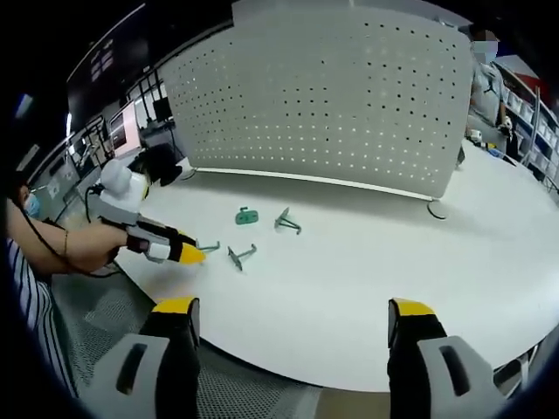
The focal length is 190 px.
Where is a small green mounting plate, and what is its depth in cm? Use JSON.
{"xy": [247, 216], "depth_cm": 33.9}
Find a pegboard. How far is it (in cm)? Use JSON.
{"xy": [354, 93], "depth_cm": 25.3}
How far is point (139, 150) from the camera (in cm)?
54.3
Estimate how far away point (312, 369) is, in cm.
15.1
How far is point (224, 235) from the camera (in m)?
0.320
